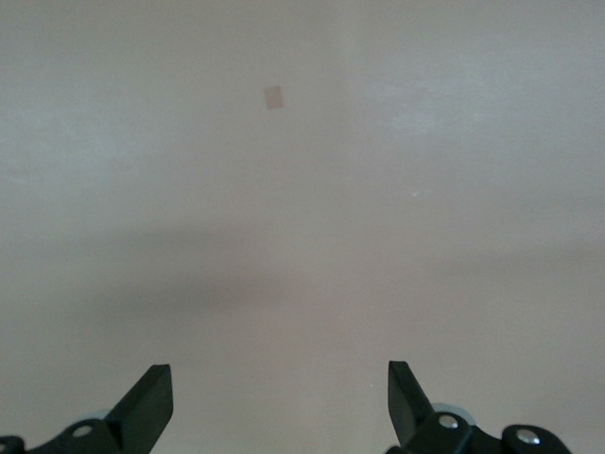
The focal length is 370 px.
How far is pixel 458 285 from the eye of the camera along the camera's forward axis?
56.4cm

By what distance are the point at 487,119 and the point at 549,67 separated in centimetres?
10.5

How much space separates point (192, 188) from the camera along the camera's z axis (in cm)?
53.3

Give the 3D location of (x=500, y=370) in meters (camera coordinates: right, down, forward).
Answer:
(0.319, 0.227, 0.594)

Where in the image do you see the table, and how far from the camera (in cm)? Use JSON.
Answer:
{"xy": [303, 190], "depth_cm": 53.4}

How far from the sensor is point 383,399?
1.986ft

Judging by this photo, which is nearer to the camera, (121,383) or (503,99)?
(503,99)

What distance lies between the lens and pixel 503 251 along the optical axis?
552 mm

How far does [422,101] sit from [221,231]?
0.341 m

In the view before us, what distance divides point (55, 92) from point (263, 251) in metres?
0.365

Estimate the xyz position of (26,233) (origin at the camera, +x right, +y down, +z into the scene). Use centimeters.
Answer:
(-41.9, 0.3, 54.6)

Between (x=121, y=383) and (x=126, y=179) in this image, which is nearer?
(x=126, y=179)

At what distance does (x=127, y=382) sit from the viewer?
598 millimetres

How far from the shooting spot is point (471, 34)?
491 millimetres

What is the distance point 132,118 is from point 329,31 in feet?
0.976

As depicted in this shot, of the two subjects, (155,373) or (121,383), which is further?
(121,383)

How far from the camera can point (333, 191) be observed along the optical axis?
534 mm

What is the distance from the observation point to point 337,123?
0.514 metres
